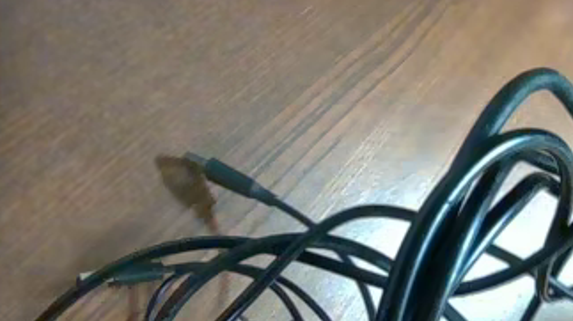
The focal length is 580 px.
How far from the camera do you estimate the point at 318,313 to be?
12.21 inches

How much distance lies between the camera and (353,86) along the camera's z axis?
14.89 inches

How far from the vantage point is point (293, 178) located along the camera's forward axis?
0.333 metres

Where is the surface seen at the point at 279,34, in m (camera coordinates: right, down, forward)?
(-0.003, -0.076, 0.361)

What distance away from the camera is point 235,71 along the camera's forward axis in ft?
1.104

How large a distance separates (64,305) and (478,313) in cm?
25.1

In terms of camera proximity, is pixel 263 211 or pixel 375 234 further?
pixel 375 234

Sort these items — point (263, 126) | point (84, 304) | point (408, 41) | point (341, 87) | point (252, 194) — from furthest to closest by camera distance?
point (408, 41)
point (341, 87)
point (263, 126)
point (252, 194)
point (84, 304)

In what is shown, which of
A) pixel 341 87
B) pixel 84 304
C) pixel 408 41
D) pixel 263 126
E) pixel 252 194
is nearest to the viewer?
pixel 84 304

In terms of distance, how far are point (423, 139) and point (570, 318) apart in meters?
0.189

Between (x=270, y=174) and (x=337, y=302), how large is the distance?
0.264 ft

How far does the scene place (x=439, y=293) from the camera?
8.3cm

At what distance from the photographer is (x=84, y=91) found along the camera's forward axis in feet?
0.959

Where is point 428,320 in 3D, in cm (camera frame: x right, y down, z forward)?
(2.1, 2.4, 8.2)

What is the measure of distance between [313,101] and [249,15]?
0.205 ft

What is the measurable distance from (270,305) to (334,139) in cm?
11.2

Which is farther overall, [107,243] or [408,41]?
[408,41]

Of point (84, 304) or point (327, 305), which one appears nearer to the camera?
point (84, 304)

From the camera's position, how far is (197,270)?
10.88 inches

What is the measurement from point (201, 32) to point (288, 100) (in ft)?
0.197

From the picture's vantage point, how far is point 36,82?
28.3 cm

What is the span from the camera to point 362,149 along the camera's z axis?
36.4 centimetres

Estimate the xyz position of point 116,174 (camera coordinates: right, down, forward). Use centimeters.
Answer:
(-7.7, 0.7, 28.6)
